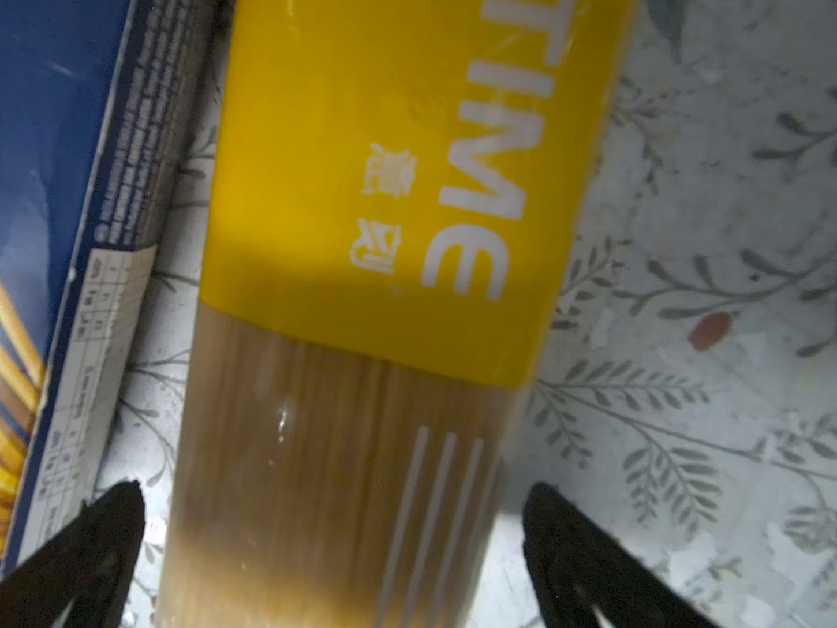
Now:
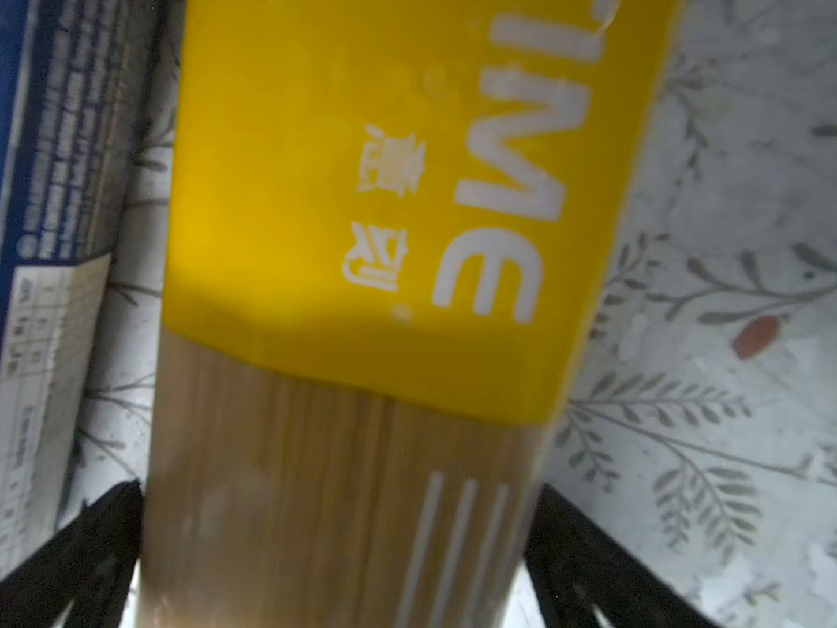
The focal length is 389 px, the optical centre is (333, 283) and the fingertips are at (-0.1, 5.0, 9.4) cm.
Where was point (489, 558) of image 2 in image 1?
[467, 504]
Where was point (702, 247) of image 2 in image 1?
[660, 251]
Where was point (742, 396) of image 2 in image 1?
[700, 383]
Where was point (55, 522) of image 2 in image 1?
[96, 478]
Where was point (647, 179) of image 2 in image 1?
[612, 192]
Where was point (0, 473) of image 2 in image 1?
[64, 421]
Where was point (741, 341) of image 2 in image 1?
[697, 335]
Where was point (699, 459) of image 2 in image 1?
[663, 440]
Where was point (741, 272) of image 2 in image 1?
[695, 274]
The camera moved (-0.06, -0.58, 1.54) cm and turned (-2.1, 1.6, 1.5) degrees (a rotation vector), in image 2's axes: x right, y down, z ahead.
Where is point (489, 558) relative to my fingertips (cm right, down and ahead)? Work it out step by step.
Match in image 1: (467, 504)
Lens distortion: small
Without the rotation = (467, 504) rotated by (2.1, -1.6, -1.5) degrees = (458, 480)
Shift in y = 480 - 558 = -78 px
Pixels from centre = 480 - 283 = 197 px
Depth = (focal length × move down - pixels from centre × move ahead) / shift = (389 × (-0.58) - 197 × 1.54) / (-78) = (-225.62 - 303.38) / (-78) = -529 / (-78) = 6.8 cm
Right of the camera ≈ 2.7 cm
Down from the camera ≈ 4.5 cm
Offset = (right, down, depth) - fingertips = (2.7, 4.5, 6.8) - (-0.1, 5.0, 9.4) = (2.8, -0.5, -2.6) cm
Is that point where the fingertips would close? maybe
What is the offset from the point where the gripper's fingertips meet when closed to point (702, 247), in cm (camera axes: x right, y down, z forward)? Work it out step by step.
Match in image 1: (660, 251)
Lens distortion: small
Without the rotation = (660, 251) rotated by (2.1, -1.6, -1.5) degrees = (642, 229)
Shift in x = 642 - 702 = -60 px
Pixels from centre = 642 - 333 = 309 px
Depth = (focal length × move right - pixels from centre × move ahead) / shift = (389 × (-0.06) - 309 × 1.54) / (-60) = (-23.34 - 475.86) / (-60) = -499.2 / (-60) = 8.3 cm
Right of the camera = (x - centre x) × depth / focal length = (702 - 333) × 8.3 / 389 = 7.9 cm
Down from the camera = (y - centre y) × depth / focal length = (247 - 283) × 8.3 / 389 = -0.8 cm
Offset = (right, down, depth) - fingertips = (7.9, -0.8, 8.3) - (-0.1, 5.0, 9.4) = (8.0, -5.8, -1.1) cm
Is that point where the fingertips would close? no
